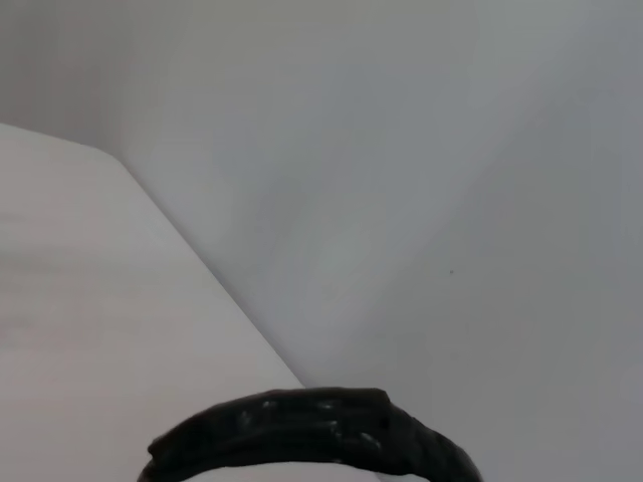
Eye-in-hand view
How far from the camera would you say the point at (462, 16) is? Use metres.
0.455 m
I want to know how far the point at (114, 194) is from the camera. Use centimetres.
63.4 cm
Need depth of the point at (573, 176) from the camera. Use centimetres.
39.4 cm
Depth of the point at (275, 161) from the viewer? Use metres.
0.567 m
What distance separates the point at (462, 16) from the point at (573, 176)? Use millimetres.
151 mm
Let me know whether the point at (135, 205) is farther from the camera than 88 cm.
no
